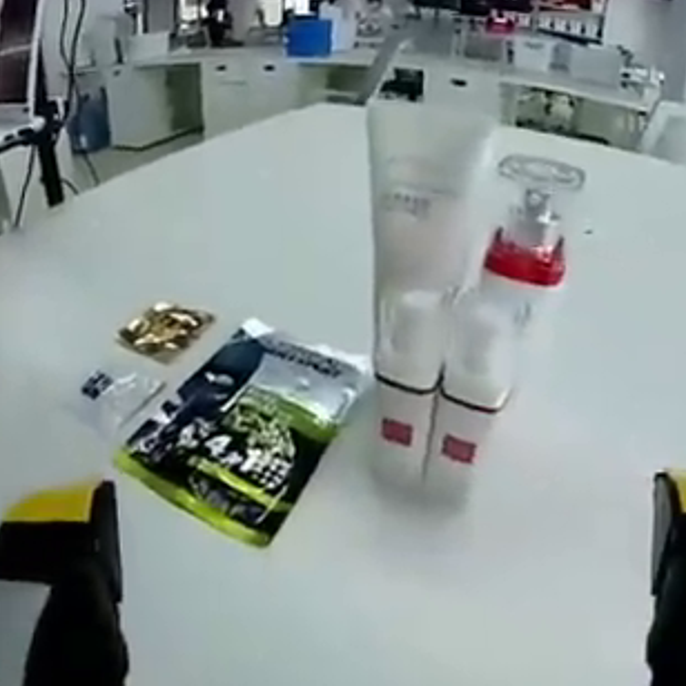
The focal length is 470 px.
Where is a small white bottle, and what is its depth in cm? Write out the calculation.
Position in the image: (475, 386)
Edge pixels: (438, 392), (502, 405)
Span in pixels = sqrt((502 - 438)^2 + (405 - 392)^2) = 65 px
Actual span: about 2.7 cm
Depth = focal length * actual span / span in pixels = 470 * 2.7 / 65 = 19.5 cm
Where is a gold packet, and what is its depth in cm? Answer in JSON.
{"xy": [163, 330], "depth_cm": 35.3}
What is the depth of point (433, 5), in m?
4.687
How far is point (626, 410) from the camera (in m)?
0.292
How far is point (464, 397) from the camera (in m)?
0.189
